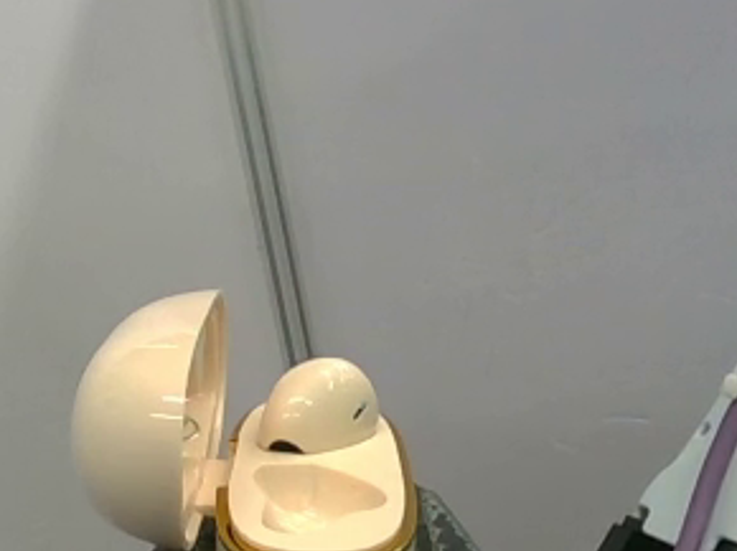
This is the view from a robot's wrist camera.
**Which direction word would guide someone correctly about where the earbud at x=324, y=402 is relative to the lid, left or right?**
right

**Suppose the image is cut down the middle and the two halves trade places. Would the lid then sit in the left-hand half?**
no

